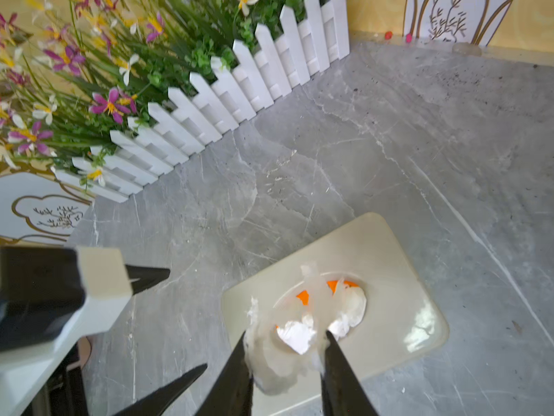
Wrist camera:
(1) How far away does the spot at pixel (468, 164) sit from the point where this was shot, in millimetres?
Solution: It's 284 mm away.
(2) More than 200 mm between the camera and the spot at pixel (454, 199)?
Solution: yes
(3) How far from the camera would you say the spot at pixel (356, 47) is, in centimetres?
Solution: The depth is 39.9 cm.
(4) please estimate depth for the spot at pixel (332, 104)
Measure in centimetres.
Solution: Somewhere near 37.9 cm.
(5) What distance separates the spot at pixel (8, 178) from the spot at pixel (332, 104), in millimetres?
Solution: Approximately 606 mm.
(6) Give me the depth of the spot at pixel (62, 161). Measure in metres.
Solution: 0.379 m.
